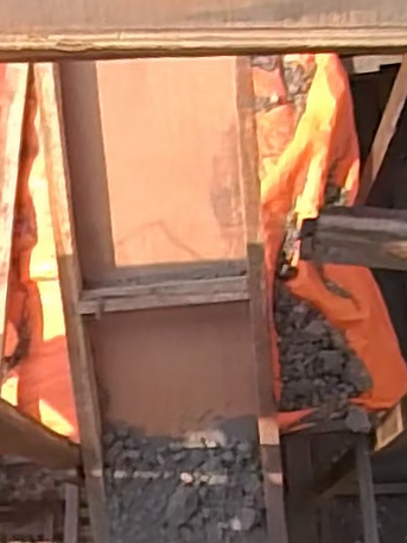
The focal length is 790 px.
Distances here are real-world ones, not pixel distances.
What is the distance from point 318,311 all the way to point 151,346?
0.492m

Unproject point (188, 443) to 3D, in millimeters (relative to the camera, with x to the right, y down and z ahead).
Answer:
(-32, 356, 1631)

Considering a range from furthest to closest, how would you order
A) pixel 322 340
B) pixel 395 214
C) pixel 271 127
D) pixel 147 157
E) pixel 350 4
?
pixel 271 127 → pixel 322 340 → pixel 147 157 → pixel 395 214 → pixel 350 4

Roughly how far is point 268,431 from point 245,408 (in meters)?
0.067

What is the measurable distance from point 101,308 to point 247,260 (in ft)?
0.986

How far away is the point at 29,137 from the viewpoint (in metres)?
2.016

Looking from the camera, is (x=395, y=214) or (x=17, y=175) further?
(x=17, y=175)

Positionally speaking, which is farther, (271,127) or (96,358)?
(271,127)

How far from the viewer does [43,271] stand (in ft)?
6.489

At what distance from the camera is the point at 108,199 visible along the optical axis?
5.062ft

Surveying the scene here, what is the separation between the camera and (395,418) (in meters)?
1.565

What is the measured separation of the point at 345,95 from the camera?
2.032 meters

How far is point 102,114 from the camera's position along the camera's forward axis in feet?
4.857

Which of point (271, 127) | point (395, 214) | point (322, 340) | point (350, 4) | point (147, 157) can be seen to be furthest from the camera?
point (271, 127)

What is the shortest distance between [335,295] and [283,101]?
1.790ft

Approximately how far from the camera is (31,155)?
2023 mm

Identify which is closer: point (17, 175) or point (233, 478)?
point (233, 478)

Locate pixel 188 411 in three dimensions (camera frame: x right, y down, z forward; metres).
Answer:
(-0.031, 0.288, 1.622)

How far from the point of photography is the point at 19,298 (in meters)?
1.996

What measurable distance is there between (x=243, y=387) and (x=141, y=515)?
0.338 m

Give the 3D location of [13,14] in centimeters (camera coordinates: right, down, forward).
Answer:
(-12.9, -17.4, 53.6)

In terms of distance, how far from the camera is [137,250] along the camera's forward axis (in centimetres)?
159.2

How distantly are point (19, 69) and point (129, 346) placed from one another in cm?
93.3
